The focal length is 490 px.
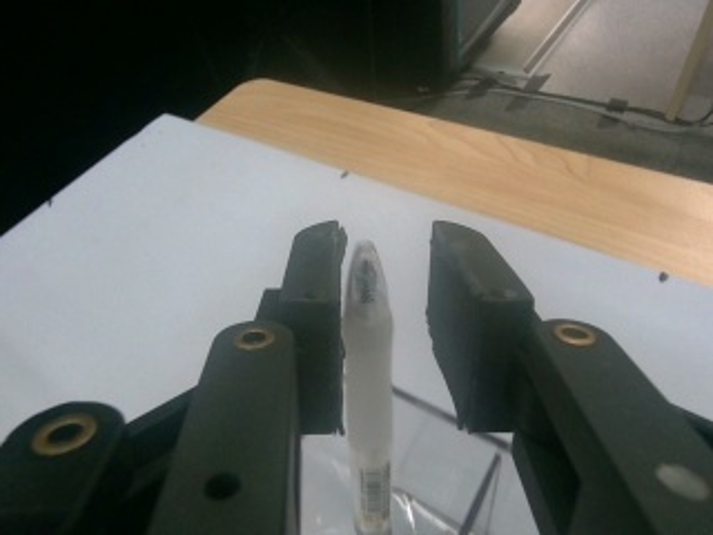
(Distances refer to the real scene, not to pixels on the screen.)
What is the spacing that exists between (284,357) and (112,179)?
36.8 cm

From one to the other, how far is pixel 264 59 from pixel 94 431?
1399mm

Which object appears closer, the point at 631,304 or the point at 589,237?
the point at 631,304

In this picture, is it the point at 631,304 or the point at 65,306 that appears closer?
the point at 631,304

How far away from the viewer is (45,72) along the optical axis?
29.23 inches

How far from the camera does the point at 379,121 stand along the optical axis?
0.404 meters

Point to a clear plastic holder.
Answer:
[442, 462]

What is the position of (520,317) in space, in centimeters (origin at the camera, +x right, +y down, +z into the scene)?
(2.6, 0.8, 7.7)

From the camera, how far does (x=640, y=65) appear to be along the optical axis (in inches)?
60.34

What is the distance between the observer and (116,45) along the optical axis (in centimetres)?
84.4

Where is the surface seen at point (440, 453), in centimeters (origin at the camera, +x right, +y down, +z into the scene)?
(3.6, 8.0, 20.8)

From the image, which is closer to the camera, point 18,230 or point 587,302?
point 587,302

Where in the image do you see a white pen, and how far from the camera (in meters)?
(366, 335), 0.097 meters

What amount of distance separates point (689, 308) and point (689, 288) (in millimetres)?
12

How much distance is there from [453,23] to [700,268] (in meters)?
1.329

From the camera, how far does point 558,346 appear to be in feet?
0.235

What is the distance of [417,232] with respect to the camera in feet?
0.955

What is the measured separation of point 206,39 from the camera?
104.1 centimetres

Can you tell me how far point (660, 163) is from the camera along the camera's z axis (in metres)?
1.246
